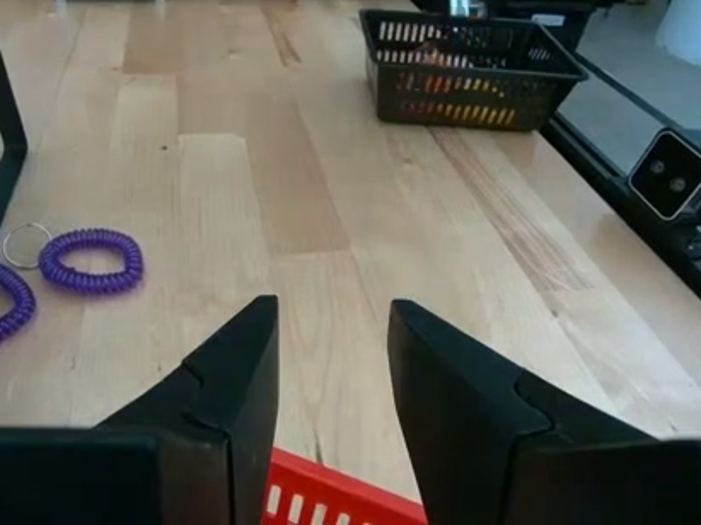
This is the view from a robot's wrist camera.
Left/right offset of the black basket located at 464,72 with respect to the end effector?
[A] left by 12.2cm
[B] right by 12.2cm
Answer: [B]
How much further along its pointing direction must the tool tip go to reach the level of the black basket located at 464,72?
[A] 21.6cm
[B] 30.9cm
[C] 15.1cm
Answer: [B]
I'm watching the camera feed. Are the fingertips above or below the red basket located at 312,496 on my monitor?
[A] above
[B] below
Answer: [A]
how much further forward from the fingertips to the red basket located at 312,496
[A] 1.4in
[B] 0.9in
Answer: [B]
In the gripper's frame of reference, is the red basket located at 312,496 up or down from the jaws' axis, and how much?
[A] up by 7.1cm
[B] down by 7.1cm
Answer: [B]
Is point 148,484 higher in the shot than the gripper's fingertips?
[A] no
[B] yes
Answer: [A]
